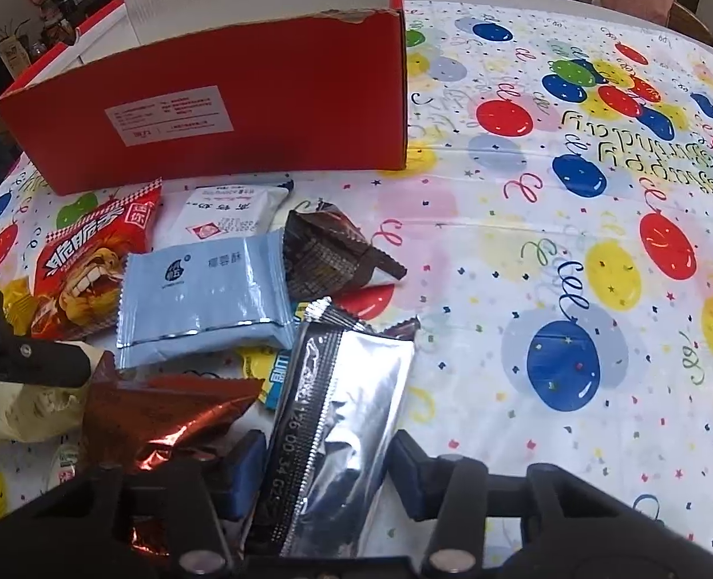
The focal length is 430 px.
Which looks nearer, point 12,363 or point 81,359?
point 12,363

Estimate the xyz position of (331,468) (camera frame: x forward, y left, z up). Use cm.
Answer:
(12.7, 0.8, -5.7)

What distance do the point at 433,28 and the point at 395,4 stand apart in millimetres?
255

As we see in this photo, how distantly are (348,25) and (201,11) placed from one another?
27.7 cm

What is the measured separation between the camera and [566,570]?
47 mm

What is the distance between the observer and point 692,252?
0.211 m

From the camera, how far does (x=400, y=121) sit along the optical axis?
0.225 meters

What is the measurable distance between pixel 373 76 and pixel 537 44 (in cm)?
29.1

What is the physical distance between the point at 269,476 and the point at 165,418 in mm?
43

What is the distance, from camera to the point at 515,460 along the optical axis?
0.524 feet

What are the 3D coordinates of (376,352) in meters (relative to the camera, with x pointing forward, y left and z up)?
(0.144, -0.007, -0.021)

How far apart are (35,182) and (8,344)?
304 millimetres

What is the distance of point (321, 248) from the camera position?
18.7 centimetres

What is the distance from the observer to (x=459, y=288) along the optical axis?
0.683ft

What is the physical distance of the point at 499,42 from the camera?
1.200 feet

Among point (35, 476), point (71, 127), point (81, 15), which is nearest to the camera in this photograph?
point (35, 476)

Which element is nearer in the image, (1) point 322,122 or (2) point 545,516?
(2) point 545,516

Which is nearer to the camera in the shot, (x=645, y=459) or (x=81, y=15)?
(x=645, y=459)

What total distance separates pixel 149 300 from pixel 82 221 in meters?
0.119

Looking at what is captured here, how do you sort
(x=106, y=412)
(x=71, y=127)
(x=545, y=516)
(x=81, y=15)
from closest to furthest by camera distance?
(x=545, y=516)
(x=106, y=412)
(x=71, y=127)
(x=81, y=15)

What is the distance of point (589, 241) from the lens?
0.219 m

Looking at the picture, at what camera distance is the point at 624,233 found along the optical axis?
222 mm

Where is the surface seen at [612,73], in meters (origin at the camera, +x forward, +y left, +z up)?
(0.337, -0.261, 0.228)
